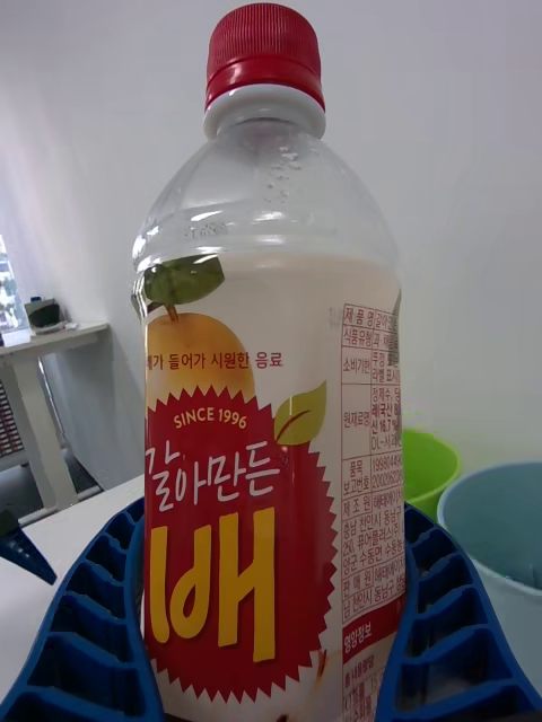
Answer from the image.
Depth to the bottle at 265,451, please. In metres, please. About 0.08 metres
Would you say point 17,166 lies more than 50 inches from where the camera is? Yes
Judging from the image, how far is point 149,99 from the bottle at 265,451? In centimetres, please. About 112 centimetres
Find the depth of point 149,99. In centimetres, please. About 98 centimetres
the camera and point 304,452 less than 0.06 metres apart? No
